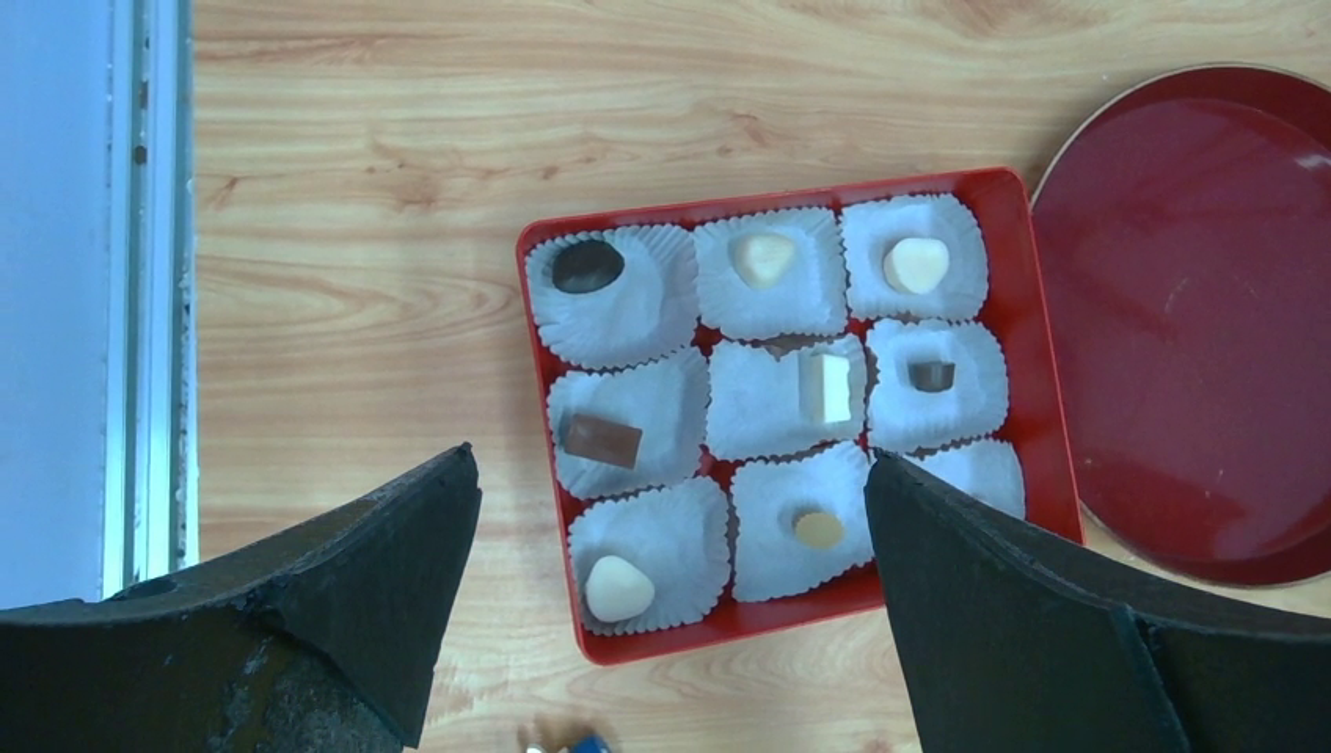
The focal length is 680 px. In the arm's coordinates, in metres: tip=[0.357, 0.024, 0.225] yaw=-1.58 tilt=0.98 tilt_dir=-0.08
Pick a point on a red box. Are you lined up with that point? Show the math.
Red box: pixel (991, 192)
Going straight down, the gripper lands at: (630, 451)
Offset right in the picture ~ 0.185 m
Offset up in the picture ~ 0.136 m
Picture right, in the arm's axes = (cos(yaw), sin(yaw)) = (cos(-1.58), sin(-1.58)) = (-0.009, -1.000)
Picture up, in the arm's axes = (-sin(yaw), cos(yaw)) = (1.000, -0.009)
Move = offset right * picture right + offset up * picture up = 0.185 * (-0.009, -1.000) + 0.136 * (1.000, -0.009) = (0.134, -0.186) m
New position = tip + move = (0.357, 0.024) + (0.134, -0.186) = (0.491, -0.162) m
Distance to move = sqrt(0.134**2 + (-0.186)**2) = 0.229 m
Lined up (within 0.02 m)? 0.229 >= 0.02, so no
